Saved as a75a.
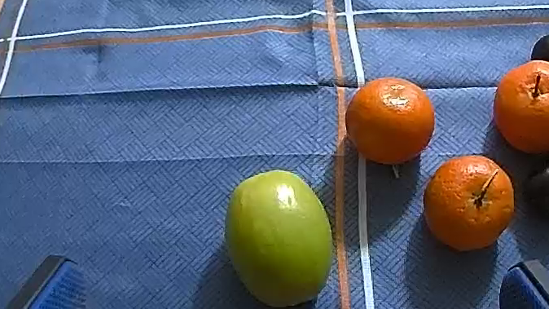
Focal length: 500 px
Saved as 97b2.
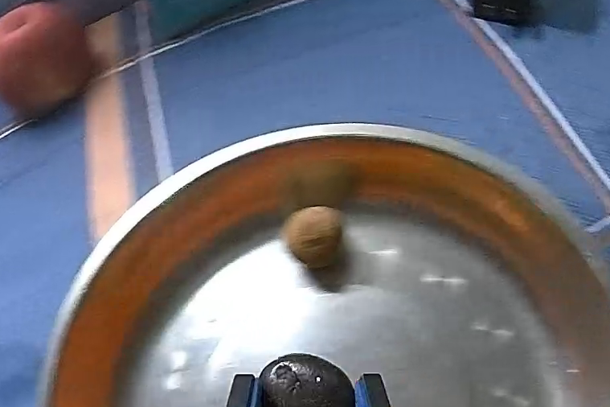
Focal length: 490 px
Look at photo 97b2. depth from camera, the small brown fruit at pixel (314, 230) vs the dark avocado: farther
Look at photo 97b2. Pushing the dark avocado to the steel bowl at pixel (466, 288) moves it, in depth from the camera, farther
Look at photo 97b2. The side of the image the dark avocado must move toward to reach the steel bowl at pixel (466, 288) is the right.
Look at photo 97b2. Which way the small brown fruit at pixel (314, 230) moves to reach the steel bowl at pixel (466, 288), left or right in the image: right.
